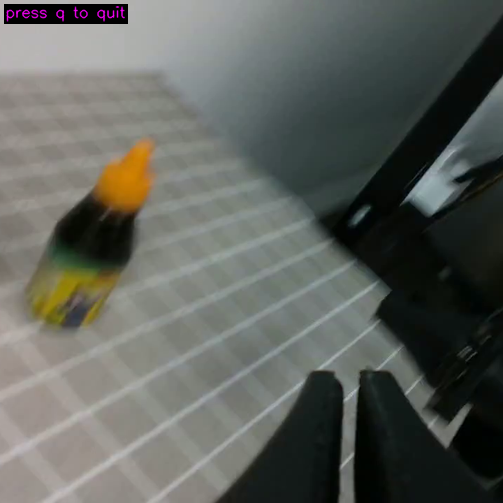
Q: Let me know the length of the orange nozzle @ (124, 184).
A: around 2.2 inches
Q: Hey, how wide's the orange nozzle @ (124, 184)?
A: I'd put it at 1.1 inches.
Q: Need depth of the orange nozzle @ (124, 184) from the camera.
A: About 16.8 inches.
